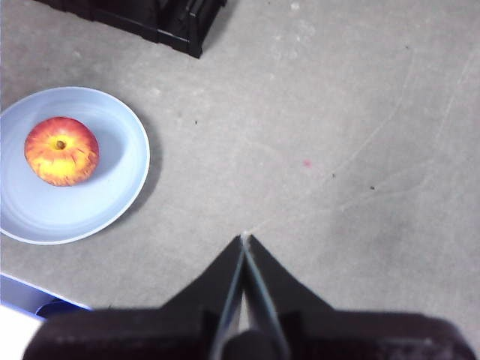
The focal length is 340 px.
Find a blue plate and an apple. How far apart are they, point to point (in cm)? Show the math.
Blue plate: at (42, 213), depth ≈ 39.4 cm
Apple: at (62, 154), depth ≈ 35.8 cm
Offset across the image ≈ 7.9 cm
Depth offset = 39.4 − 35.8 = 3.6 cm
Total distance = √(offset across the image² + depth offset²) = √(7.9² + 3.6²) = 8.7 cm
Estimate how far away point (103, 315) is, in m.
0.056
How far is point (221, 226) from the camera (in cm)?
41.5
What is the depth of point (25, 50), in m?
0.473
